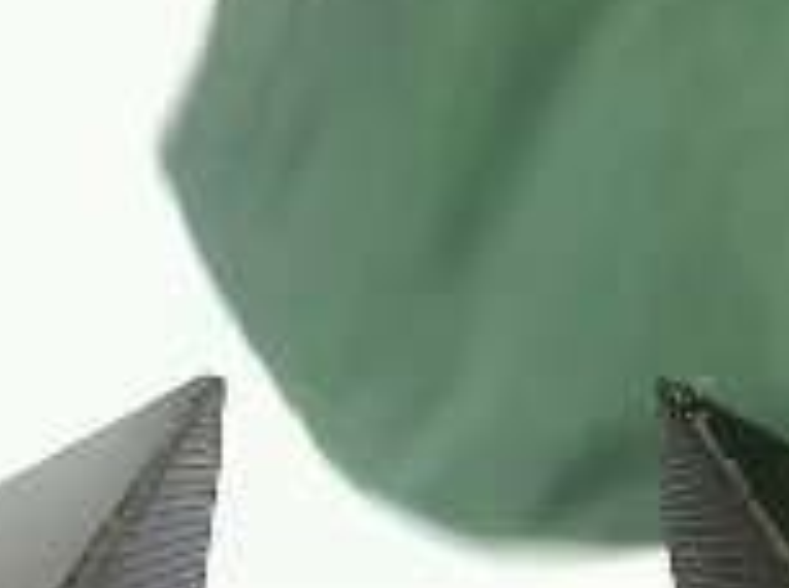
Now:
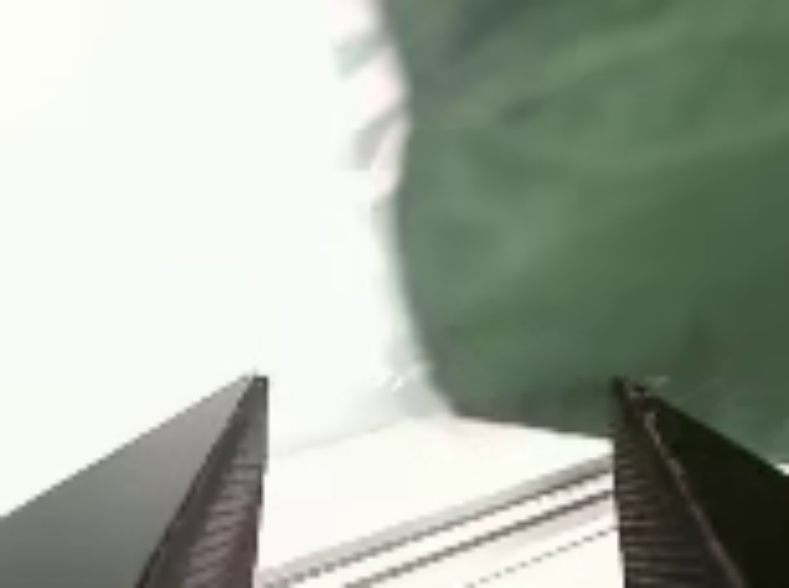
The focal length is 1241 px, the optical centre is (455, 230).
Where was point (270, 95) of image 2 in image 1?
[271, 430]
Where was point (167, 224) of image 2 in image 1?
[234, 507]
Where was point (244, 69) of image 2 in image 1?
[250, 420]
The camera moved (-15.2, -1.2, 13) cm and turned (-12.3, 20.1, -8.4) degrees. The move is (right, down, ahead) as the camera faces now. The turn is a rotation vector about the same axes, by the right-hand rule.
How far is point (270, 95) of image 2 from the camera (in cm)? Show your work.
In image 1: (271, 430)
Lens distortion: small
Without the rotation = (271, 430) rotated by (12.3, -20.1, 8.4) degrees = (-227, 101)
Parallax in x = -227 - 270 = -497 px
Pixels from centre = -227 - 455 = -682 px
Depth = (focal length * move right - pixels from centre * move ahead) / parallax = (1241 * (-15.2) - (-682) * 13) / (-497) = (-18863.2 - (-8866)) / (-497) = -9997.2 / (-497) = 20.1 cm
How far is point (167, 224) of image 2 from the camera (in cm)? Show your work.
In image 1: (234, 507)
Lens distortion: small
Without the rotation = (234, 507) rotated by (12.3, -20.1, 8.4) degrees = (-280, 180)
Parallax in x = -280 - 167 = -447 px
Pixels from centre = -280 - 455 = -735 px
Depth = (focal length * move right - pixels from centre * move ahead) / parallax = (1241 * (-15.2) - (-735) * 13) / (-447) = (-18863.2 - (-9555)) / (-447) = -9308.2 / (-447) = 20.8 cm
